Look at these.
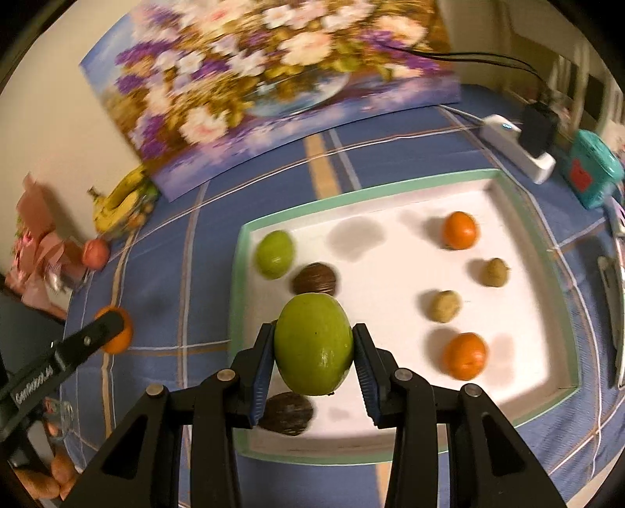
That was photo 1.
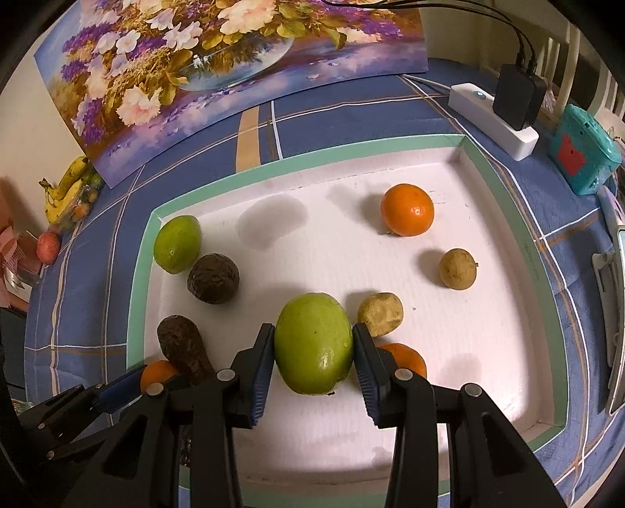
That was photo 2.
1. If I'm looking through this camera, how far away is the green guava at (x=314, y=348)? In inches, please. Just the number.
3.8
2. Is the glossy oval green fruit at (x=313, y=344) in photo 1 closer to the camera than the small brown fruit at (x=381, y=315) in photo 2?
yes
